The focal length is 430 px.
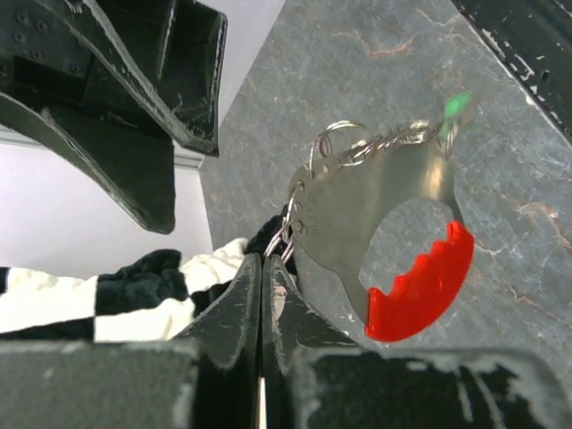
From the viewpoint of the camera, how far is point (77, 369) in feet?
0.106

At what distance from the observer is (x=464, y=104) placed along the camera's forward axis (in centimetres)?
45.8

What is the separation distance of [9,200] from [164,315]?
50.5 cm

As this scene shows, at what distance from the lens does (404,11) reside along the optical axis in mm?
542

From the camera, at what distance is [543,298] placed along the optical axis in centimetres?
37.7

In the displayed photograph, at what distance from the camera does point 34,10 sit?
0.591 feet

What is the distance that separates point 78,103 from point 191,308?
459mm

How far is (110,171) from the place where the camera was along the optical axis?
18.6 centimetres

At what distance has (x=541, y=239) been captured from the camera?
0.382 meters

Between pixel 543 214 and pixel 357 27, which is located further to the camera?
pixel 357 27

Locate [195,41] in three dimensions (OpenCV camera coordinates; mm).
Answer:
(-41, -78, 189)

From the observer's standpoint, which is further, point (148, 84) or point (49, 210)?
point (49, 210)

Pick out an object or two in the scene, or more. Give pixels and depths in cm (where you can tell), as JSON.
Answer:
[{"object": "green key", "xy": [458, 104], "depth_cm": 46.4}, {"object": "keyring", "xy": [357, 200]}, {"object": "chain", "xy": [387, 135]}]

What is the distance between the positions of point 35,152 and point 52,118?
896mm

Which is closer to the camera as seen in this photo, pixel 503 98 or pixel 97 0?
pixel 97 0

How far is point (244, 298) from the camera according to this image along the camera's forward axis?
104mm

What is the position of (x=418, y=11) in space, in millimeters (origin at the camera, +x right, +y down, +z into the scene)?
(161, -248, 523)

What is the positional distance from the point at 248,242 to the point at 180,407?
70.6 cm
